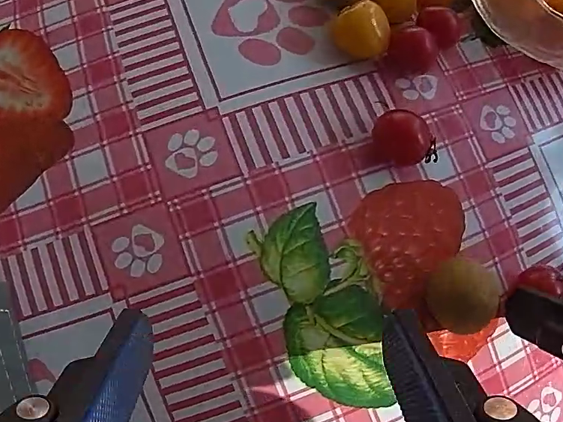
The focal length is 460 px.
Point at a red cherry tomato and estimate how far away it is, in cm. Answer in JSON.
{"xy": [402, 136], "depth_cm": 16.4}
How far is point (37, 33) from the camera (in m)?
0.18
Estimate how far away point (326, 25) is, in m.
0.19
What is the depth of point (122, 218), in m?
0.17
